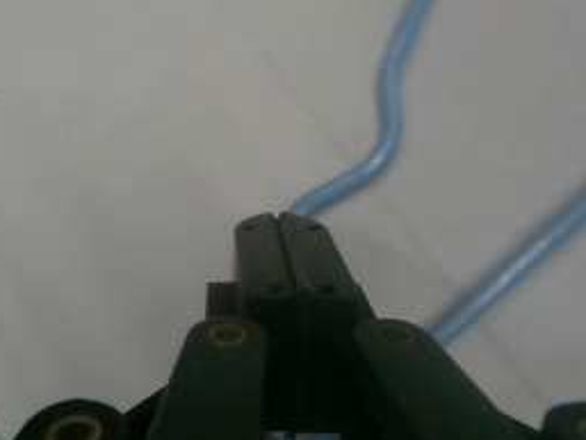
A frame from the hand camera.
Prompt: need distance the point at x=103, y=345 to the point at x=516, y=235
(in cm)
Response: 9.5 cm or so.

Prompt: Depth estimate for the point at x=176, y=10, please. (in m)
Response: Approximately 0.132 m.

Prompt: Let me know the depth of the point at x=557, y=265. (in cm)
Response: About 10.5 cm.

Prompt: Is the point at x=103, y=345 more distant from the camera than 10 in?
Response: no

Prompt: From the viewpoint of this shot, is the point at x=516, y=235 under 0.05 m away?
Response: no

